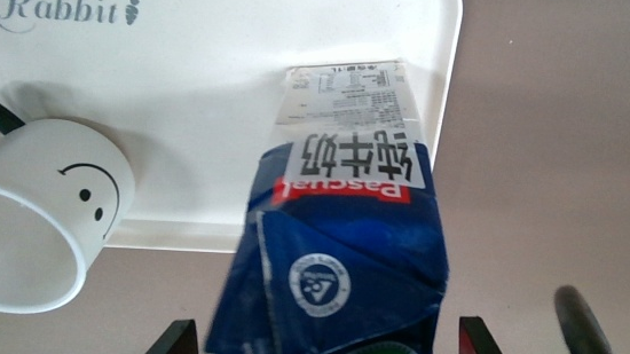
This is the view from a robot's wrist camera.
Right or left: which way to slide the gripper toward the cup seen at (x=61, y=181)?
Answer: The answer is left.
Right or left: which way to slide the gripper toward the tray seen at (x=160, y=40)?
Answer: The answer is left.
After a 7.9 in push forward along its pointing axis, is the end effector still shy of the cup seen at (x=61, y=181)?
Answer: No.
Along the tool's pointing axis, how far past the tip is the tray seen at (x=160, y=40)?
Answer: 125 mm ahead.
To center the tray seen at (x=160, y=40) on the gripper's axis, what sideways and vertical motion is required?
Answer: Move 110 mm to the left and 122 mm up.
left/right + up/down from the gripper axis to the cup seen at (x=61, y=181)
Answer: The in-plane displacement from the gripper axis to the cup seen at (x=61, y=181) amounts to 156 mm to the left and 39 mm up.
